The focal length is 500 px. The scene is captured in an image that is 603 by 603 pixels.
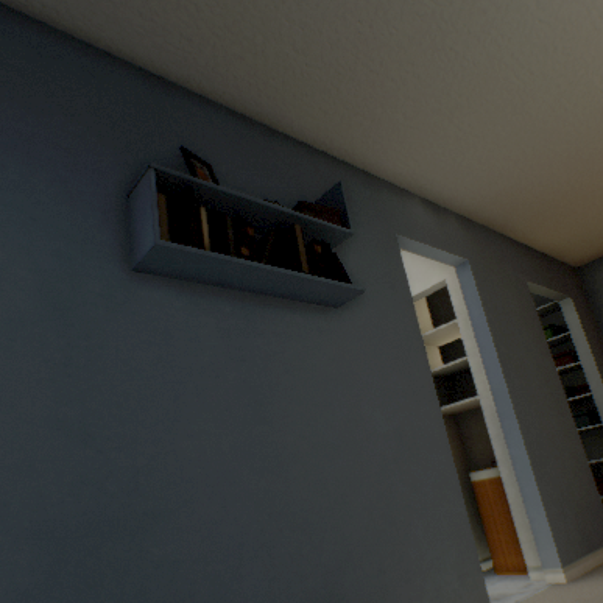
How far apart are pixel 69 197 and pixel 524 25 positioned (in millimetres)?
2069

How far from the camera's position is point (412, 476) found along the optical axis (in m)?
2.24

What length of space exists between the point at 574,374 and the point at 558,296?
0.93 m

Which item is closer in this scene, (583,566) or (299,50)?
(299,50)

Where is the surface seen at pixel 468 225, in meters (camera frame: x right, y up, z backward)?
(1.26, 0.56, -3.76)

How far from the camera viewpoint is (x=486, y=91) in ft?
8.63

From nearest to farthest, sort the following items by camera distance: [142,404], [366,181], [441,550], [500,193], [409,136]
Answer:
[142,404], [441,550], [409,136], [366,181], [500,193]

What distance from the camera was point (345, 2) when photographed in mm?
2078

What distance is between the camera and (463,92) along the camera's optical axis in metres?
2.62

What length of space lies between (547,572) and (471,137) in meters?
2.59

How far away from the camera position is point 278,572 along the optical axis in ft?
5.33

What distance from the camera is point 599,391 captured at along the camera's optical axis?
431 cm

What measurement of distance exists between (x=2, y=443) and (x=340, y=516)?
119 cm

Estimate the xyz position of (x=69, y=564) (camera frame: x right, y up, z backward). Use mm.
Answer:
(-602, -690, -1276)

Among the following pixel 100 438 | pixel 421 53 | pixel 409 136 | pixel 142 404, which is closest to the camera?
pixel 100 438

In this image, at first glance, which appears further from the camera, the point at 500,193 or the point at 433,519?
the point at 500,193

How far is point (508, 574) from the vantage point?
127 inches

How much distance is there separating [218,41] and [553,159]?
2.29m

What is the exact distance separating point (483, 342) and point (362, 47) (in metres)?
2.00

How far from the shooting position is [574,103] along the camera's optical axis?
2817 millimetres

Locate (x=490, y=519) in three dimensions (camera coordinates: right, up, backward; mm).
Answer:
(1343, -1557, -3383)

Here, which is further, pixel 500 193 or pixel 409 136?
pixel 500 193

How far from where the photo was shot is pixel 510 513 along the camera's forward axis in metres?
3.27
